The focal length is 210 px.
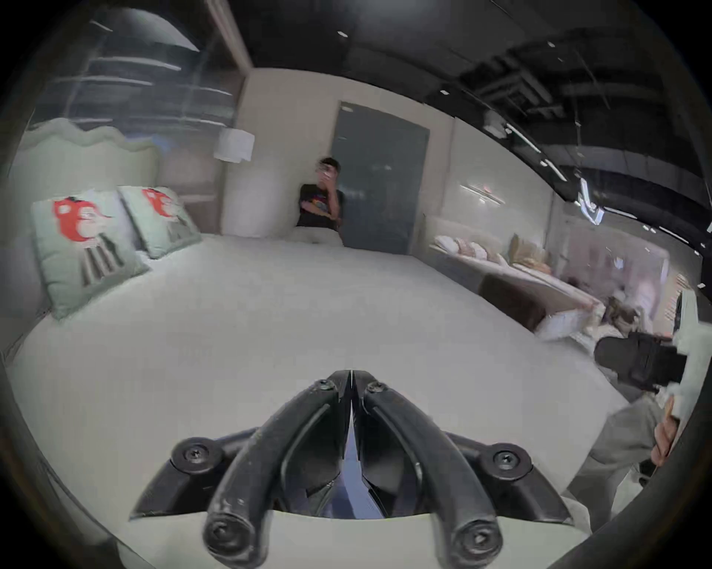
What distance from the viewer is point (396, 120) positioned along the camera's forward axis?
8.099 ft

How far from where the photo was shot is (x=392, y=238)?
3.144 metres

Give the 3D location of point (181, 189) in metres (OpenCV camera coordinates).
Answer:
(-1.573, -0.857, 1.336)

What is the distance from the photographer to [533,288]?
1604 mm

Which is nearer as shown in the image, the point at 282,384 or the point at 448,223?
the point at 282,384

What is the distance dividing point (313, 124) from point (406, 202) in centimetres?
176.6

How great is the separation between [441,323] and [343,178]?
264.3cm

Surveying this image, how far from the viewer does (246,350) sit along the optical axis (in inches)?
12.94

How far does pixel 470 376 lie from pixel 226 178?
3134 millimetres

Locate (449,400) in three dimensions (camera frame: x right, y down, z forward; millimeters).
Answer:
(157, 197, 302)

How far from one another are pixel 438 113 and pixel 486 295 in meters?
2.948

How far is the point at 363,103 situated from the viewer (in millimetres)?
2285

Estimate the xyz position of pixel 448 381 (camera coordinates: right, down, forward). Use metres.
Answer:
(0.174, 0.184, 0.346)

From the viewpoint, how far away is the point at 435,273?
1.189 meters

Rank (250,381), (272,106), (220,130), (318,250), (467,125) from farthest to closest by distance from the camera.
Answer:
(467,125) → (272,106) → (220,130) → (318,250) → (250,381)

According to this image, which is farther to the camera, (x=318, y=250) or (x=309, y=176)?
(x=309, y=176)

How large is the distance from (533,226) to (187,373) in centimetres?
578.1

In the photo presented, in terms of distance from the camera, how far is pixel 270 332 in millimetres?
397

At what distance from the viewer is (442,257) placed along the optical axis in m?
2.613

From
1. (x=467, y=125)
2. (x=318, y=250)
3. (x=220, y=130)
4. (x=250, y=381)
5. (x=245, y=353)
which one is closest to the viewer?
(x=250, y=381)

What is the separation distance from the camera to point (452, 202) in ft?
10.222

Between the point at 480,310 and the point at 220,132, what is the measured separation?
3.034 m
